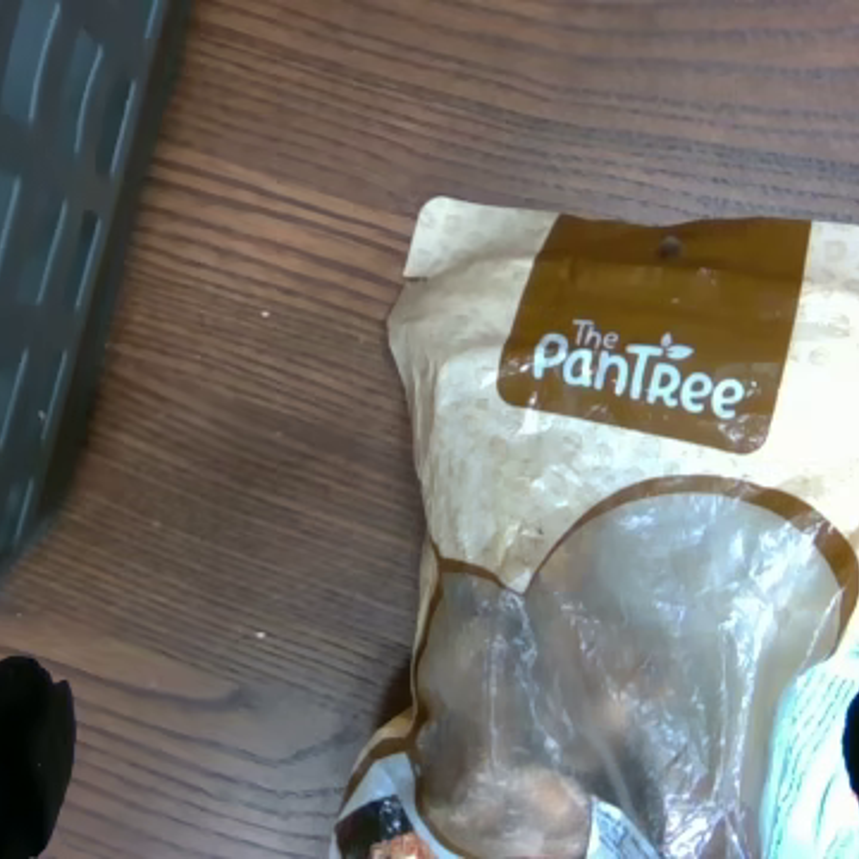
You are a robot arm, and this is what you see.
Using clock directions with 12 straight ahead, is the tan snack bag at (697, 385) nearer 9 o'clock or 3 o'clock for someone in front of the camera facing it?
9 o'clock
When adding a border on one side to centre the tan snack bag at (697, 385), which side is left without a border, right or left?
left
